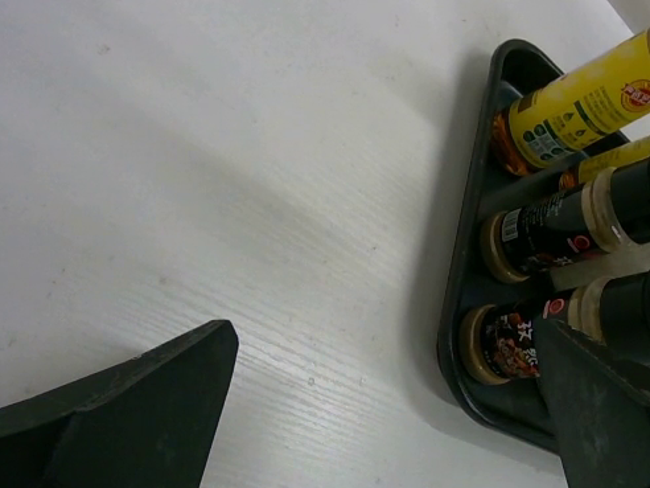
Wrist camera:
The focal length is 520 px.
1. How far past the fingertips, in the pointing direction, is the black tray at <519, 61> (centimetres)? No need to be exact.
23
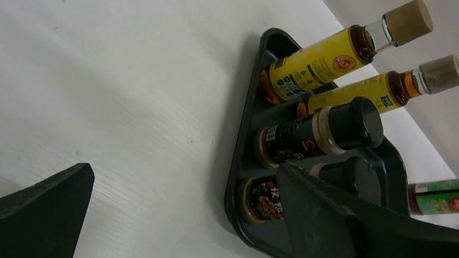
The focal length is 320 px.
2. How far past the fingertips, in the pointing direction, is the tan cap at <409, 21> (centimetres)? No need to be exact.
13
